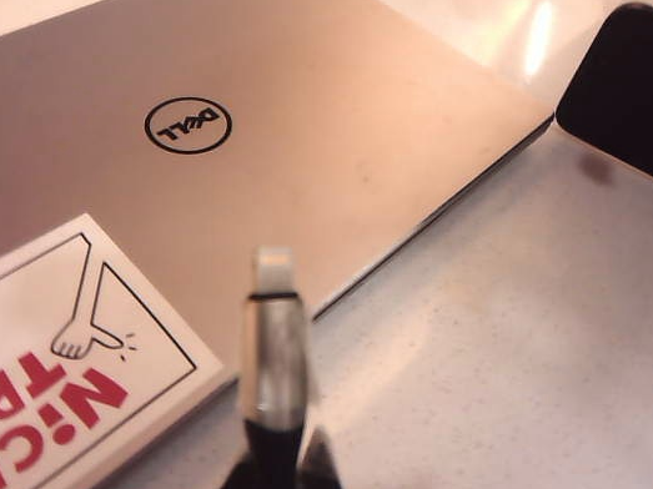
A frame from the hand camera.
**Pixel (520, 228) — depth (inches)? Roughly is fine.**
11

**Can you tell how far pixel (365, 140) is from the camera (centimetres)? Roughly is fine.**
28

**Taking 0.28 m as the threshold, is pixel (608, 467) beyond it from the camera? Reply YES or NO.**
NO

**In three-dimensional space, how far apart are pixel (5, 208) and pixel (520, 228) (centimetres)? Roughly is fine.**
23

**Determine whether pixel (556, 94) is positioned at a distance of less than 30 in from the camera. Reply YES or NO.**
YES

